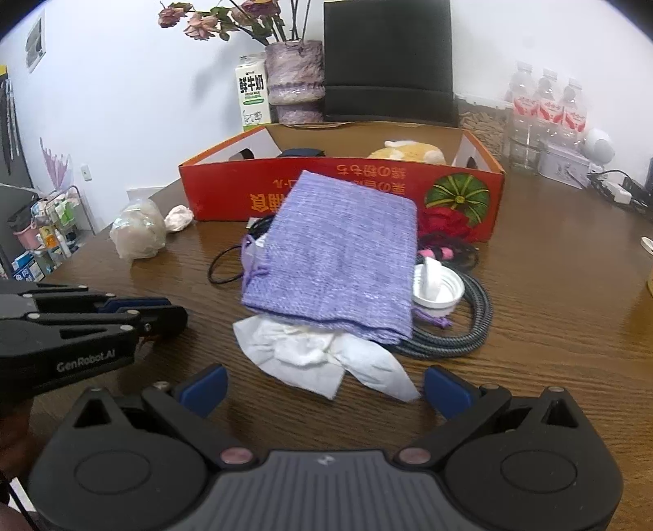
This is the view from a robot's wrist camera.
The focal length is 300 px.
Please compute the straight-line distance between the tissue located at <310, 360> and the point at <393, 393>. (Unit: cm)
4.6
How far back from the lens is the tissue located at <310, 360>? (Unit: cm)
15.5
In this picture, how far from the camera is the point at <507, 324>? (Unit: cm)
18.3
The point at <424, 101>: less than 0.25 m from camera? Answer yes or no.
No.
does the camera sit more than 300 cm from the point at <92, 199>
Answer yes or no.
No.
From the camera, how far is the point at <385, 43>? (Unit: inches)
16.3
